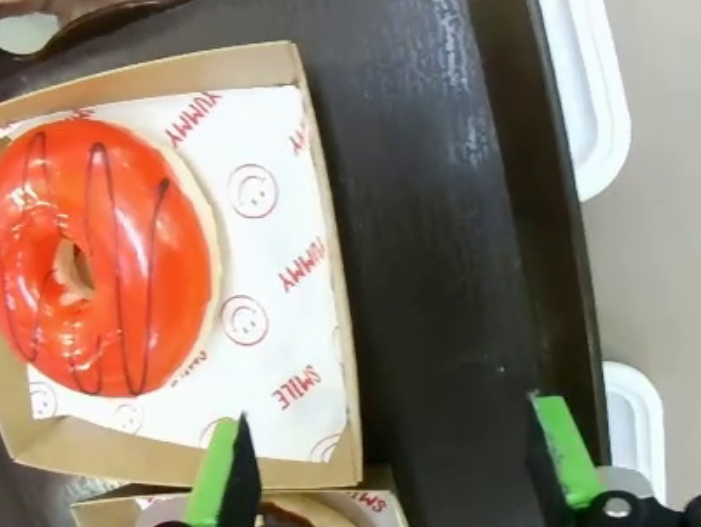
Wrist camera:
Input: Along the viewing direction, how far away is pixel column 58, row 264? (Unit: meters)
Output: approx. 0.187 m
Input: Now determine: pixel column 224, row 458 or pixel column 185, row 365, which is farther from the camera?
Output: pixel column 185, row 365
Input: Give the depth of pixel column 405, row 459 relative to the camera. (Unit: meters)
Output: approx. 0.220 m
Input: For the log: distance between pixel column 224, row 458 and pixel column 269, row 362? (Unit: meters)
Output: approx. 0.071 m
